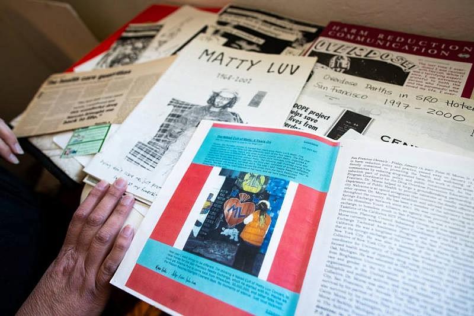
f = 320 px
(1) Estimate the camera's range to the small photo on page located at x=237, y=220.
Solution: 31.1 cm
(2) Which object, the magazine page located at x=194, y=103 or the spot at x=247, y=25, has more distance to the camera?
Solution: the spot at x=247, y=25
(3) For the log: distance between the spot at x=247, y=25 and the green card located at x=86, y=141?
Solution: 29.2 cm
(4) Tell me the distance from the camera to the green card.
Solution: 40.4 cm
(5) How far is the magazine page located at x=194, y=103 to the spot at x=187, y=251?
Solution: 18.9 cm
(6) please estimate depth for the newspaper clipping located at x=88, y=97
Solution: 46.0 cm
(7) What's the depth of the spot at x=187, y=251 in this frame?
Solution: 30.6 cm
